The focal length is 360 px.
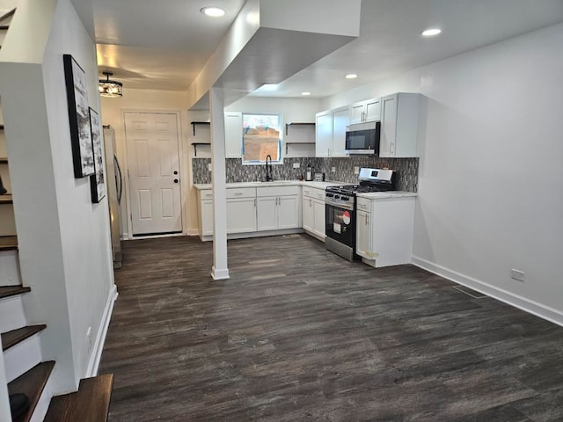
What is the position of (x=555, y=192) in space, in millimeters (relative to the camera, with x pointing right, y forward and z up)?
(2298, 3010, 159)

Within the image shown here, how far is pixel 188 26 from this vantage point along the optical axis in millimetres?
2848

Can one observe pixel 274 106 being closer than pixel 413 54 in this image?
No

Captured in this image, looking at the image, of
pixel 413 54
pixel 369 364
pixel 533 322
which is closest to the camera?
pixel 369 364

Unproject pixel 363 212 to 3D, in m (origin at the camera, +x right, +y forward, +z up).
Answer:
(1.04, 4.54, -0.02)

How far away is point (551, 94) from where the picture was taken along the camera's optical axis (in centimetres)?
299

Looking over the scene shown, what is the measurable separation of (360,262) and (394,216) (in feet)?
2.49

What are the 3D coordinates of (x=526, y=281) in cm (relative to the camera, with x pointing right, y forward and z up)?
(224, 329, -65)

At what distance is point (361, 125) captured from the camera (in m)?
4.94

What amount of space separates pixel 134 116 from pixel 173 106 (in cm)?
66

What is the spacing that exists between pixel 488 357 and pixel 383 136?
9.26 feet

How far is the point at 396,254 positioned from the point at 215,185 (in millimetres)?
2454

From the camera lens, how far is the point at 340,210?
4.99m

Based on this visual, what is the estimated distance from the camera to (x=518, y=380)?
2279 millimetres

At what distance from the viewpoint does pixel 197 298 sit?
3.61 meters

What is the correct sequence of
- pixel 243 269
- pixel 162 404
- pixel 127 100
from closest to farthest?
pixel 162 404
pixel 243 269
pixel 127 100

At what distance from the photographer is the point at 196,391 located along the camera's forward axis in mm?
2193

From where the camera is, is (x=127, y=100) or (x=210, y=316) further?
(x=127, y=100)

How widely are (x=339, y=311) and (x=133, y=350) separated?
175 cm

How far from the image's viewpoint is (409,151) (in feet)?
14.6

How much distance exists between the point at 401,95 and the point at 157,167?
4.11 m

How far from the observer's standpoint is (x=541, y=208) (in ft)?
10.3

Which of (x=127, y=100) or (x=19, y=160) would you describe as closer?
(x=19, y=160)
